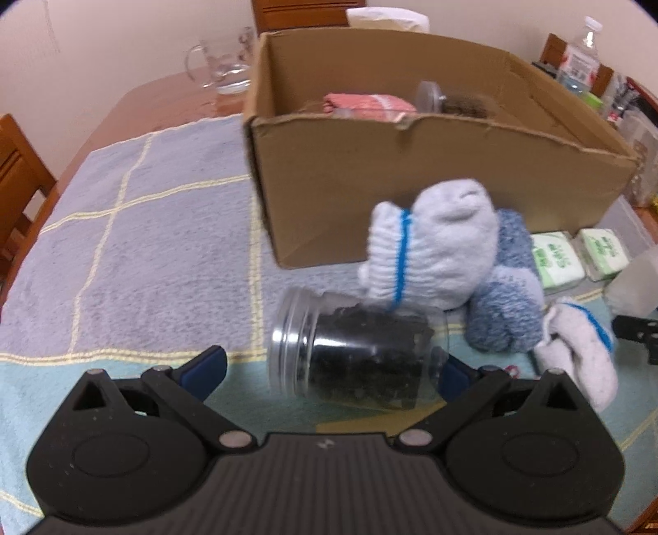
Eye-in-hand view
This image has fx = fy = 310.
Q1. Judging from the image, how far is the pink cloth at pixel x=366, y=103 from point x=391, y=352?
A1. 243 millimeters

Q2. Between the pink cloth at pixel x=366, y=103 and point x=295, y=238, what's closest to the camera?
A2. point x=295, y=238

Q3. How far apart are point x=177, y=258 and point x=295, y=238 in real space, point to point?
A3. 95 millimeters

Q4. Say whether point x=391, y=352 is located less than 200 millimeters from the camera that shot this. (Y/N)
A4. Y

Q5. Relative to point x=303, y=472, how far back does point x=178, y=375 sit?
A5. 49 millimeters

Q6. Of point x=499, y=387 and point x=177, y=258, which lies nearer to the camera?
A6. point x=499, y=387

